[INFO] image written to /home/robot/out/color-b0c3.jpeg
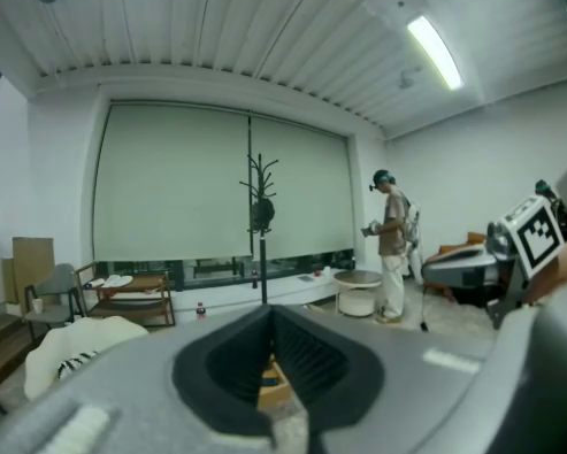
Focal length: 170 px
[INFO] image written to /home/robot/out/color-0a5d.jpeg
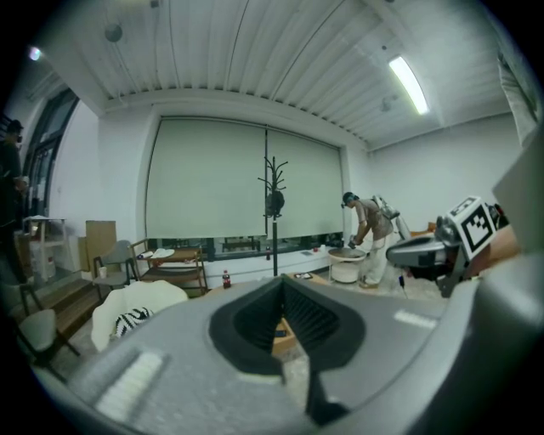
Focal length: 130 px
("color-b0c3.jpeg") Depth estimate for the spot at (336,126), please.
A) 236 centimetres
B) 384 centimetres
A
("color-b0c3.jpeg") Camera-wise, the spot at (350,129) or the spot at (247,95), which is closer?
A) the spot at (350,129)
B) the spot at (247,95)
B
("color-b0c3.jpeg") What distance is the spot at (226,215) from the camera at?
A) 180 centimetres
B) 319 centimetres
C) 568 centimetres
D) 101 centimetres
A
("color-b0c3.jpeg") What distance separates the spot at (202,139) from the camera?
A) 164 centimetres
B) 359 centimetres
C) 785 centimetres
A
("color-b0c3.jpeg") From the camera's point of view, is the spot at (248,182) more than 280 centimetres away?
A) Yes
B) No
B
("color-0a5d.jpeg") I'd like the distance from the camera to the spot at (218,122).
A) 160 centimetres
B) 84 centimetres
A
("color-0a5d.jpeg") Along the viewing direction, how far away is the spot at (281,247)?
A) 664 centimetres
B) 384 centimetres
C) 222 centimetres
C
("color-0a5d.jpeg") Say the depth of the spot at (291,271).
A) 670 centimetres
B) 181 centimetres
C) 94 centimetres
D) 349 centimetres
B
